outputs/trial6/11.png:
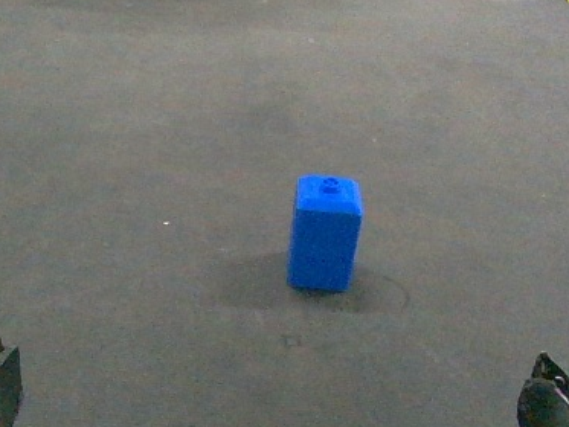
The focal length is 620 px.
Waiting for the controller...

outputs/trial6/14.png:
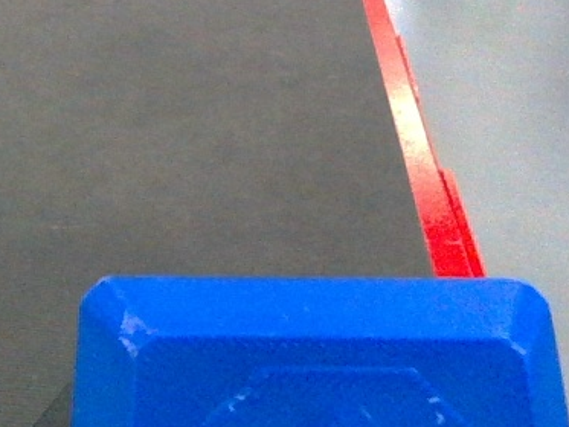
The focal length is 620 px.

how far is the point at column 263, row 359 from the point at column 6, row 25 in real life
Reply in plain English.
The estimated distance from the point at column 263, row 359 to the point at column 6, row 25 is 71.7 cm.
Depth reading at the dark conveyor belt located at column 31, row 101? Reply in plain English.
The camera is separated from the dark conveyor belt located at column 31, row 101 by 54.9 cm.
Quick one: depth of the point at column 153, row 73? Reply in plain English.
In this image, the depth of the point at column 153, row 73 is roughly 61.6 cm.
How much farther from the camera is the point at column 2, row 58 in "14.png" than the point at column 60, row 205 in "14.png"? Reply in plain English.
The point at column 2, row 58 in "14.png" is more remote from the camera than the point at column 60, row 205 in "14.png" by 16.3 cm.
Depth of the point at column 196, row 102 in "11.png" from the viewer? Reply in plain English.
From where the picture was taken, the point at column 196, row 102 in "11.png" is about 75.3 cm away.
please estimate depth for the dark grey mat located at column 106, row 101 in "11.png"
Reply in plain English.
The depth of the dark grey mat located at column 106, row 101 in "11.png" is 73.4 cm.
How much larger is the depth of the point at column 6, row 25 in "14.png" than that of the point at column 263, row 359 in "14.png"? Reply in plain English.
The range offset of the point at column 6, row 25 in "14.png" beyond the point at column 263, row 359 in "14.png" is 60.3 cm.
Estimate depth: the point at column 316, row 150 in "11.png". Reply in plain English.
The point at column 316, row 150 in "11.png" lies at roughly 66.5 cm from the camera.
